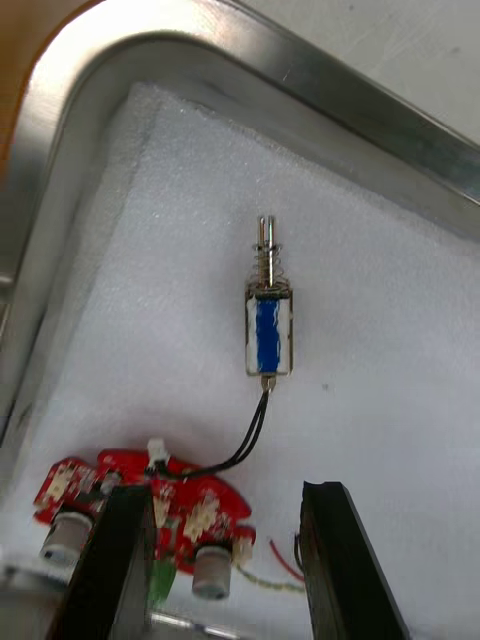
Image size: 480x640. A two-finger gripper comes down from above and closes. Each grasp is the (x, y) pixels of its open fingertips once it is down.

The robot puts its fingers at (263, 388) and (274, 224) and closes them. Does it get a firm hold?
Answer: Yes

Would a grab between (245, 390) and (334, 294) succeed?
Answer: No

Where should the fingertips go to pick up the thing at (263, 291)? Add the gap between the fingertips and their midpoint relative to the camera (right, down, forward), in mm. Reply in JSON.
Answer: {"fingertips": [[211, 311], [319, 308]], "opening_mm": 38, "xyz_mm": [12, 0, 137]}

